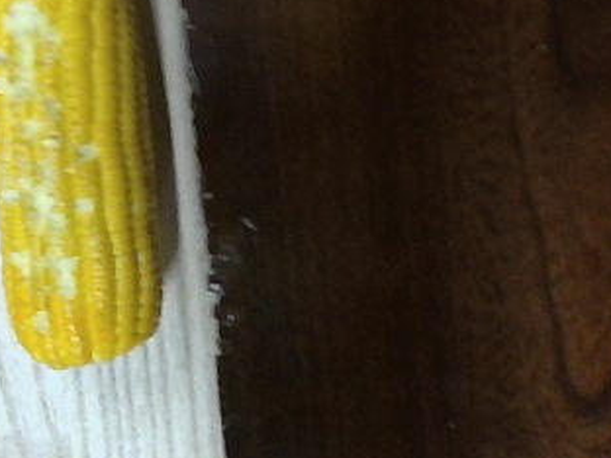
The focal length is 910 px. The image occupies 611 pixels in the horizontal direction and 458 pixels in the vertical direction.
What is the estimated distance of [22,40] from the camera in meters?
0.264

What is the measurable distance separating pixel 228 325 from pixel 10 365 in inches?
5.49

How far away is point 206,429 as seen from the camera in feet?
1.161

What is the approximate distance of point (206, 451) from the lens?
356mm

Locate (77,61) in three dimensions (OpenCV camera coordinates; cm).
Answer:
(-6.9, -5.1, 26.9)

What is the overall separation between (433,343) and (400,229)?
1.31 inches

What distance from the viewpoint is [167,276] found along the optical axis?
0.333 meters

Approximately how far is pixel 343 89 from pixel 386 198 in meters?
0.031

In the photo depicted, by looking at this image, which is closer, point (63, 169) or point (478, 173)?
point (478, 173)

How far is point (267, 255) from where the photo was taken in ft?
0.775

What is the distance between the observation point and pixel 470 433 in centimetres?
25.7

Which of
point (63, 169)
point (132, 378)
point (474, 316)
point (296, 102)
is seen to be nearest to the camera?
point (296, 102)

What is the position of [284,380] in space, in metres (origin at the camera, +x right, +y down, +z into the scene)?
(-0.006, 0.041, 0.247)

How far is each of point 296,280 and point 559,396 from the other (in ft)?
0.261

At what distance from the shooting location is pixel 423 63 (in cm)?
22.6

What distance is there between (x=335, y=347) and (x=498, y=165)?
0.064m

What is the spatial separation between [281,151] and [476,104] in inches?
1.98

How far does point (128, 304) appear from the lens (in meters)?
0.290

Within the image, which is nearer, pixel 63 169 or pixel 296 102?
pixel 296 102

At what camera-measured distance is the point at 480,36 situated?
0.741 feet

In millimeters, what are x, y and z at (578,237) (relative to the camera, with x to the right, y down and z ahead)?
(71, 2, 244)

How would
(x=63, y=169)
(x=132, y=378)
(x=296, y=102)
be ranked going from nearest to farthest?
(x=296, y=102), (x=63, y=169), (x=132, y=378)

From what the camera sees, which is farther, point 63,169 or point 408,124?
point 63,169
